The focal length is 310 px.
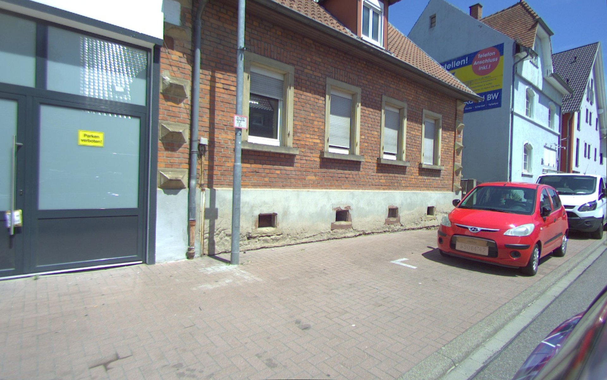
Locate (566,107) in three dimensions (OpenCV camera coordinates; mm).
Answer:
(20529, -5799, 24096)

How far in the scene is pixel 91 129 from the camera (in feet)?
14.7

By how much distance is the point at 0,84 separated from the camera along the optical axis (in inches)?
152

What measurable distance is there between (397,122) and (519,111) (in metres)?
10.0

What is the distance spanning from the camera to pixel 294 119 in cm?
675

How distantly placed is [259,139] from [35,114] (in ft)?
11.6

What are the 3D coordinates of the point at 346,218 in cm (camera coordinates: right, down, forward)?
(117, 77, 787)

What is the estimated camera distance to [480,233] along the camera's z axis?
5391 mm

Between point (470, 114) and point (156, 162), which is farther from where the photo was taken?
point (470, 114)

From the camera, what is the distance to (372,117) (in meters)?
8.37

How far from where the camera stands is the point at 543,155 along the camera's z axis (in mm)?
18124

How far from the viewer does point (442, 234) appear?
19.7 ft

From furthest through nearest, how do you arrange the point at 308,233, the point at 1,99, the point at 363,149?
the point at 363,149, the point at 308,233, the point at 1,99

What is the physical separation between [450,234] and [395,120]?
4393 mm

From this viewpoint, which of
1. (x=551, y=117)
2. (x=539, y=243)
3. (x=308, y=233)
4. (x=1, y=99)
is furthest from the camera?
(x=551, y=117)

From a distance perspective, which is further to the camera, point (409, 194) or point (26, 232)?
point (409, 194)

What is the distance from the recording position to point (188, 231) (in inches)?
209

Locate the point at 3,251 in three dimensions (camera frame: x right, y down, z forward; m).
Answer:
(-3.74, 0.80, 3.97)

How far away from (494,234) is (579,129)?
90.6 feet

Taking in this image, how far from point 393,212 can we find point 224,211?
5.35 meters

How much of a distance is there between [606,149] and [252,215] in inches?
1750

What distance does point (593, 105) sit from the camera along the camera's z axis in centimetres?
2817

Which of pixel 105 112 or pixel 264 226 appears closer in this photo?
pixel 105 112
